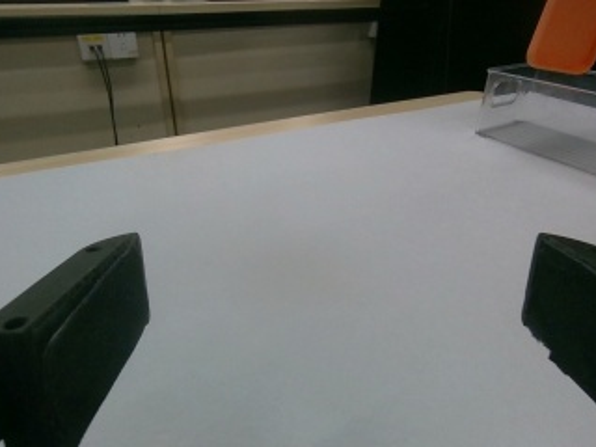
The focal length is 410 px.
Tell me the distance between the tray at (x=589, y=121) and the surface at (x=10, y=155). Give it in metres.
It comes to 1.476 m.
What's the depth of the surface at (x=10, y=155) in this frame, in metres?
About 1.256 m from the camera.
The surface at (x=246, y=311) is how far from the camera, in metres?
The depth is 0.225 m.
